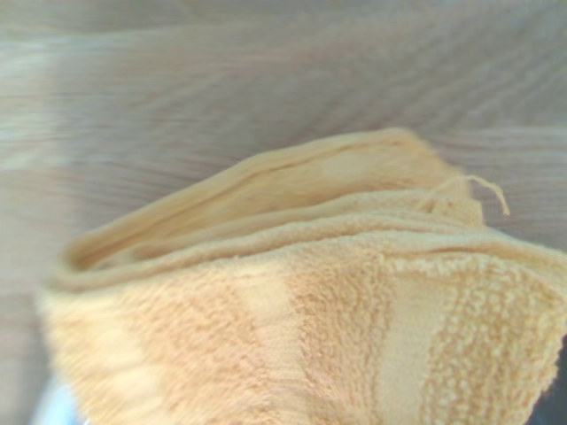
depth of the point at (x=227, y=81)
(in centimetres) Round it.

Its depth is about 22 centimetres.

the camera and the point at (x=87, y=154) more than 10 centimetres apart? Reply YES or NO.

YES

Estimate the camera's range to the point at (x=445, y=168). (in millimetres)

219 millimetres or so.

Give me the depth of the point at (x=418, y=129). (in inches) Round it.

The depth is 9 inches.

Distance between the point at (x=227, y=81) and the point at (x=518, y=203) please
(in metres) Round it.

I'd say 0.13 metres.

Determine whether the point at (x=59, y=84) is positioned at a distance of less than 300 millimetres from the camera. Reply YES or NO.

YES

